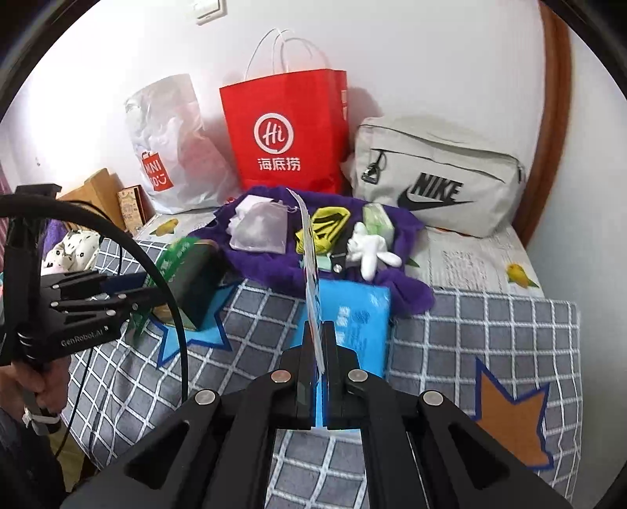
[request] Tell me the distance between the spot at pixel (443, 374) and the spot at pixel (307, 66). Answer in mm.
[reply] 590mm
[request] Estimate the extra distance from the camera to the spot at pixel (176, 376) compared with the spot at pixel (379, 391). Answer in mm.
[reply] 167mm
[request] Estimate depth: the spot at pixel (499, 373). Answer in mm.
[reply] 205mm
[request] Which is at a greater distance from the camera, the spot at pixel (443, 374) or the spot at pixel (303, 61)?
[reply] the spot at pixel (303, 61)
[request] From the camera, how far is the spot at pixel (187, 175)? Answer in mm.
[reply] 426mm
[request] Checking: how far is the spot at pixel (307, 66) from my camera right now? Answer in mm.
[reply] 384mm
